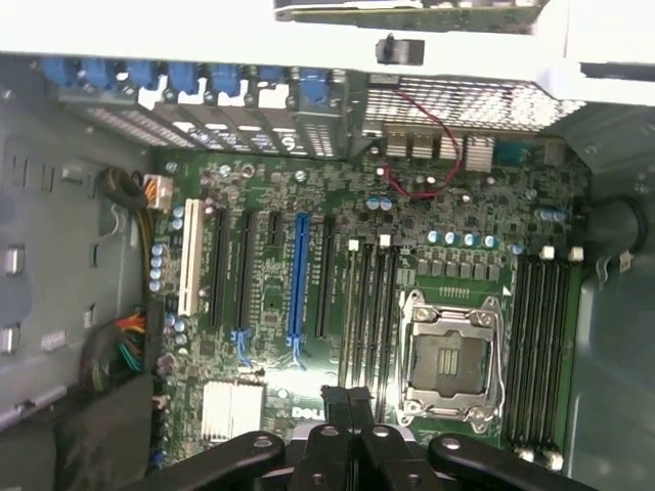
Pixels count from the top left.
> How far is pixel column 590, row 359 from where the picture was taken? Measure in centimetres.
Approximately 28.2 cm
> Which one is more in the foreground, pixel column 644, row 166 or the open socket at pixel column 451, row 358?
Pixel column 644, row 166
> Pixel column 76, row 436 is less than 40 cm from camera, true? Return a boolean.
True
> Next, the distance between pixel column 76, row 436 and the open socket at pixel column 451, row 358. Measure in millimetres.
Approximately 242 mm
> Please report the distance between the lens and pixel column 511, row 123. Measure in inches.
Approximately 9.7 in
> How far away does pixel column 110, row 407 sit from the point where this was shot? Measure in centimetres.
Approximately 23.9 cm
